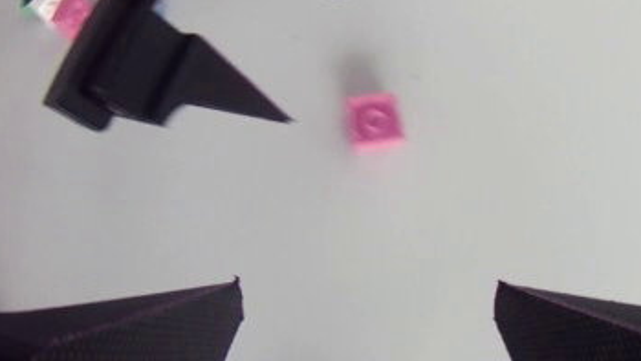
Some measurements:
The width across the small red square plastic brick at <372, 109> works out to 3.2 centimeters.
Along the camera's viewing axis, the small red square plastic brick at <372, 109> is 25.7 centimeters out.
